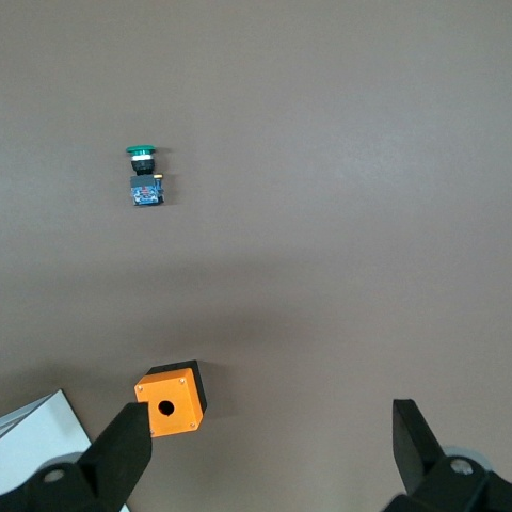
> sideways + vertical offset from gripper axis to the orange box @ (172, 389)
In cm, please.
15.7 left; 16.4 down
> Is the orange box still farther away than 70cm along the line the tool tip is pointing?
nope
